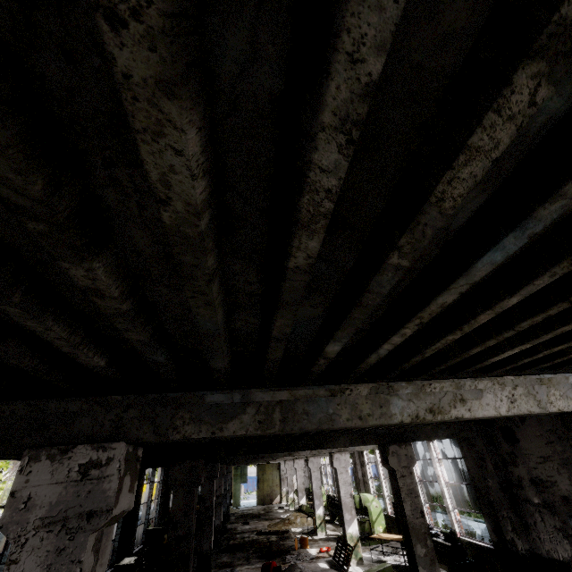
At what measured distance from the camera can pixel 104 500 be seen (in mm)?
2393

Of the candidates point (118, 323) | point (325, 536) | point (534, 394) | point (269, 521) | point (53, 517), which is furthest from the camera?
point (269, 521)

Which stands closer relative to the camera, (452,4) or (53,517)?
(452,4)

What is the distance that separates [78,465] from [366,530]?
55.5 ft

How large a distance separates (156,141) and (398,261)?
3.94ft

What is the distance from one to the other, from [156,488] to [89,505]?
56.9 ft

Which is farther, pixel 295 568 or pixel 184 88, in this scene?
pixel 295 568

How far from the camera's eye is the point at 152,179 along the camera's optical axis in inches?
38.1

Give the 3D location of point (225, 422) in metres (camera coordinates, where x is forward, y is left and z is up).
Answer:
(2.89, 0.61, -1.38)

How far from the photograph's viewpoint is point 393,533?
47.4ft

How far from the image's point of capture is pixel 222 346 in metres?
2.35

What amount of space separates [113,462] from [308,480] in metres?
37.3

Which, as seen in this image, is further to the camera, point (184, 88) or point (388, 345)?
point (388, 345)

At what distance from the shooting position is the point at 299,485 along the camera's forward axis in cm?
2256

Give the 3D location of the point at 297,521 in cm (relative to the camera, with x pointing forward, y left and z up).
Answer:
(1977, -77, -1628)

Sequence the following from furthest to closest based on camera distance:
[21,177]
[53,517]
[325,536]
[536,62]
[325,536] > [53,517] > [21,177] > [536,62]

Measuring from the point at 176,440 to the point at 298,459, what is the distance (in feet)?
79.8

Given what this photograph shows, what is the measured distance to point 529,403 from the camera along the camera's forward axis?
3412 mm

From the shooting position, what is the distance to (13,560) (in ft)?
7.03

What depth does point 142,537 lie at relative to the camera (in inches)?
522

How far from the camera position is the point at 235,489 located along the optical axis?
3241 centimetres

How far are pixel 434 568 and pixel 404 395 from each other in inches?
287

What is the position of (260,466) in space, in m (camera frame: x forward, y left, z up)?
(33.47, 2.98, -21.18)
